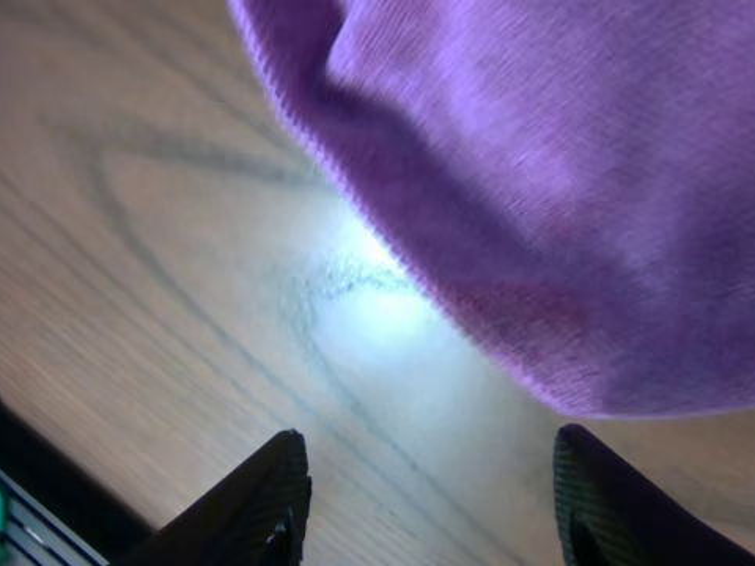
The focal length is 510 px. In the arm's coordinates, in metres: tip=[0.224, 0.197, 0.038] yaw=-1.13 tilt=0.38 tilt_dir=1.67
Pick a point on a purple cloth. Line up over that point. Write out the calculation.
Purple cloth: pixel (631, 167)
Spot straight below the gripper: (490, 353)
Error right in the image ≈ 0.030 m
Error up in the image ≈ 0.052 m
Image right, in the arm's axes = (cos(yaw), sin(yaw)) = (cos(-1.13), sin(-1.13)) = (0.427, -0.904)
Image up, in the arm's axes = (-sin(yaw), cos(yaw)) = (0.904, 0.427)
Move = error right × image right + error up × image up = 0.030 × (0.427, -0.904) + 0.052 × (0.904, 0.427) = (0.060, -0.005) m
New position = tip + move = (0.224, 0.197) + (0.060, -0.005) = (0.284, 0.192) m
Length of the move = √(0.060² + (-0.005)²) = 0.060 m
Lined up already (within 0.02 m)? 0.060 ≥ 0.02, so no
